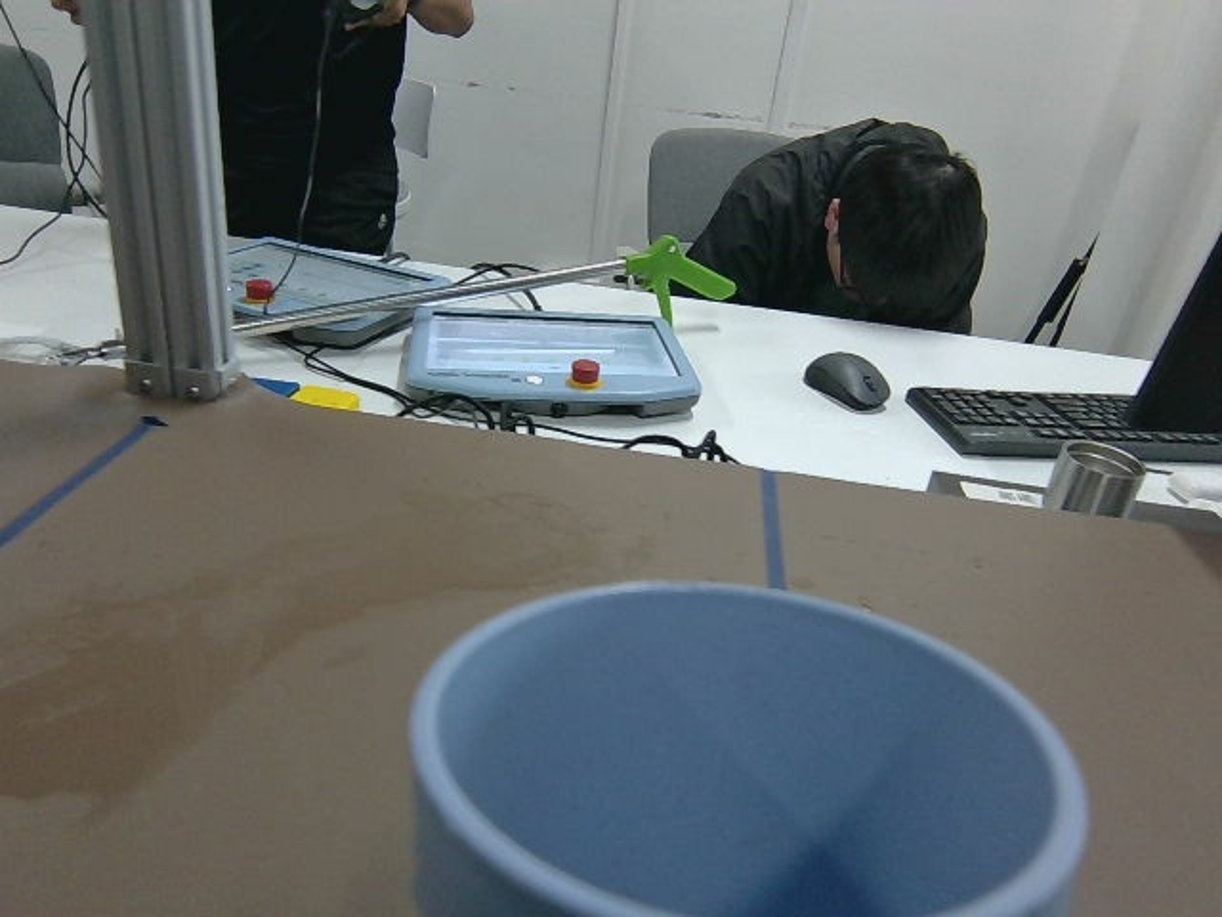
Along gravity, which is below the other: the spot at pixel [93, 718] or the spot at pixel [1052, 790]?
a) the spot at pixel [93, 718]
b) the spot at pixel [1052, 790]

a) the spot at pixel [93, 718]

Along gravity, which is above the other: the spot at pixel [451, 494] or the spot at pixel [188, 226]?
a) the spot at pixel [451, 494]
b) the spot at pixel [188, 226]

b) the spot at pixel [188, 226]

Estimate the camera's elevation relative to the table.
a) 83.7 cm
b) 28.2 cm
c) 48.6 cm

b) 28.2 cm

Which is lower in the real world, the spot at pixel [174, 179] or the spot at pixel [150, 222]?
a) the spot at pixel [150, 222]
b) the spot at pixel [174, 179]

a) the spot at pixel [150, 222]

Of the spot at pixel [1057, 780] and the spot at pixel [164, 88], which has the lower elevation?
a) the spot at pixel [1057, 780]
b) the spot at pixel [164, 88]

a) the spot at pixel [1057, 780]

